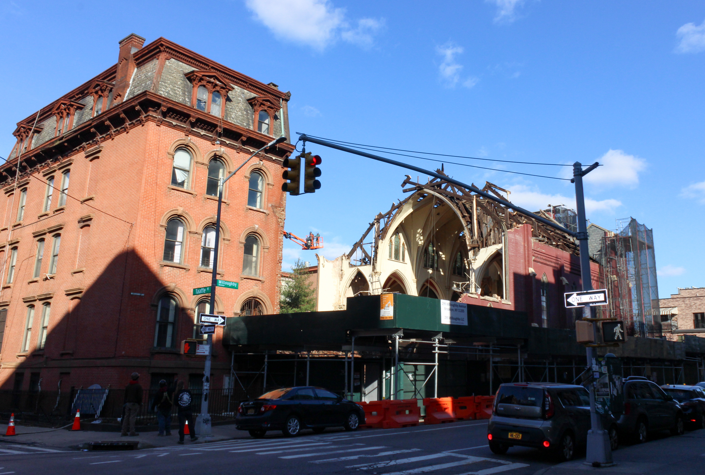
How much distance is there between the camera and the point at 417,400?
20984 millimetres

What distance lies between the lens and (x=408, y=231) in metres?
44.7

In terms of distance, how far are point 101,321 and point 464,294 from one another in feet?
59.9

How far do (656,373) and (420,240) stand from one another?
65.1ft

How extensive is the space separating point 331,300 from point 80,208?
18.6m

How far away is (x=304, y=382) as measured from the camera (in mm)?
27312

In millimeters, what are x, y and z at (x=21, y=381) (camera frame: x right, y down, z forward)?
(-16452, 7140, 28891)

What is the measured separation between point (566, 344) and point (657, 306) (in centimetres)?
1939

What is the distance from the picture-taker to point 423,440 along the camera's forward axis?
15617 millimetres

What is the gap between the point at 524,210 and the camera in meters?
13.8

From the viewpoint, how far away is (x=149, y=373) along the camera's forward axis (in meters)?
23.7

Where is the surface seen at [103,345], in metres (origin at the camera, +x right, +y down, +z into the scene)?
(-10.34, 4.51, 24.20)

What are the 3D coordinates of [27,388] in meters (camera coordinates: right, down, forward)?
(-15.74, 7.32, 28.12)

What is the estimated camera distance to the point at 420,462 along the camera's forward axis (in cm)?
1180

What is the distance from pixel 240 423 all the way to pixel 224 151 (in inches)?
583

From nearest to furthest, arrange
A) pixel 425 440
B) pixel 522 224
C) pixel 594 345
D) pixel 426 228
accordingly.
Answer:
pixel 594 345 → pixel 425 440 → pixel 522 224 → pixel 426 228

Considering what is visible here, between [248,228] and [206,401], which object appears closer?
[206,401]

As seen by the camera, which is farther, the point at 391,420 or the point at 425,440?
the point at 391,420

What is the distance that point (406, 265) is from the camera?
145 feet

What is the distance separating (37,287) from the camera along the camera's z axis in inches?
1174

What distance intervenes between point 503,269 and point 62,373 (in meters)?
24.2

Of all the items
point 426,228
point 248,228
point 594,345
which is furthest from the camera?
point 426,228
